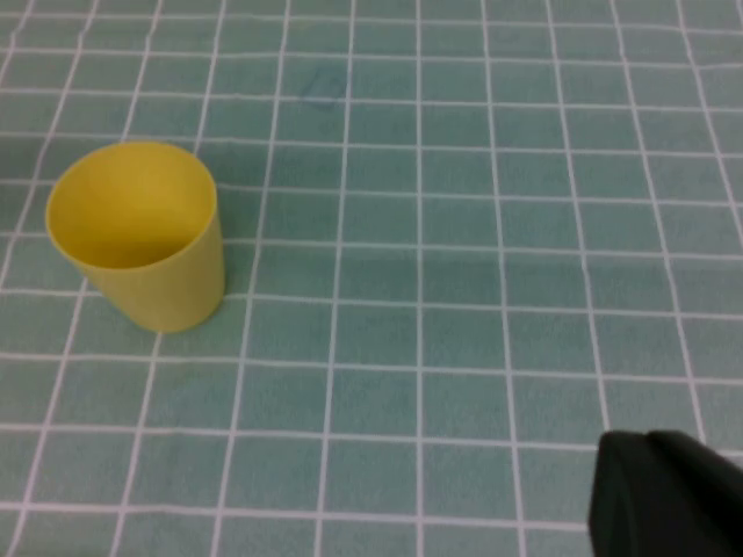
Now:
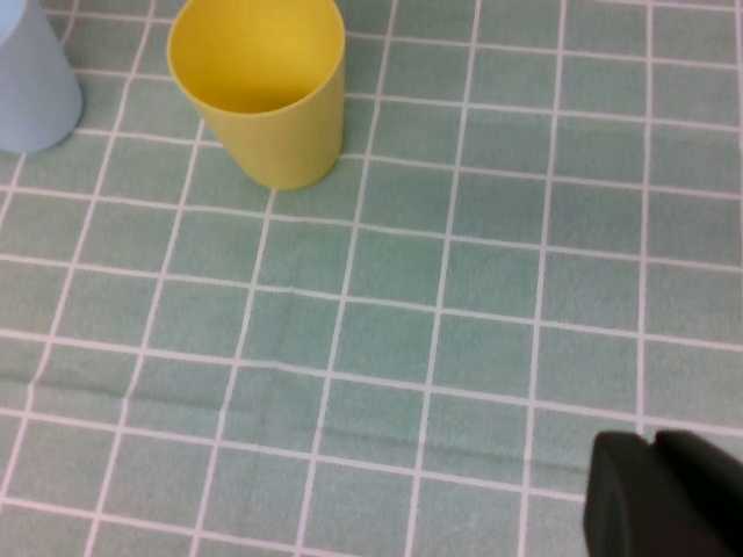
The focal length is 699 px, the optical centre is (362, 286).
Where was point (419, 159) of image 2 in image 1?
[300, 295]
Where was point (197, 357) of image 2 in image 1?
[82, 509]
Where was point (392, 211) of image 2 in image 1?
[277, 345]
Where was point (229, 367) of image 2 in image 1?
[116, 515]
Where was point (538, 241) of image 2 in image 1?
[414, 364]
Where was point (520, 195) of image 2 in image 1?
[394, 322]
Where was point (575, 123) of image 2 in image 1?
[437, 255]
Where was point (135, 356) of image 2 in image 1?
[17, 512]
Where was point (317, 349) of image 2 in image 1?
[207, 487]
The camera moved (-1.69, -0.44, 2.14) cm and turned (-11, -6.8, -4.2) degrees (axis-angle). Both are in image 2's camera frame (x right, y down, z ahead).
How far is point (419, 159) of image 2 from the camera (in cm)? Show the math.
Match in image 1: (300, 295)
Lens distortion: small
Without the rotation = (300, 295) rotated by (11, 6.8, 4.2) degrees = (387, 158)
Shift in x = 387 - 419 = -32 px
Pixels from centre = 387 - 362 = 25 px
Depth = (focal length * move right - pixels from centre * move ahead) / shift = (699 * (-1.69) - 25 * 2.14) / (-32) = (-1181.31 - 53.5) / (-32) = -1234.81 / (-32) = 38.6 cm
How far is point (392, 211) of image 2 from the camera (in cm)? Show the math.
Match in image 1: (277, 345)
Lens distortion: small
Without the rotation = (277, 345) rotated by (11, 6.8, 4.2) degrees = (361, 207)
Shift in x = 361 - 392 = -31 px
Pixels from centre = 361 - 362 = -1 px
Depth = (focal length * move right - pixels from centre * move ahead) / shift = (699 * (-1.69) - (-1) * 2.14) / (-31) = (-1181.31 - (-2.14)) / (-31) = -1179.17 / (-31) = 38.0 cm
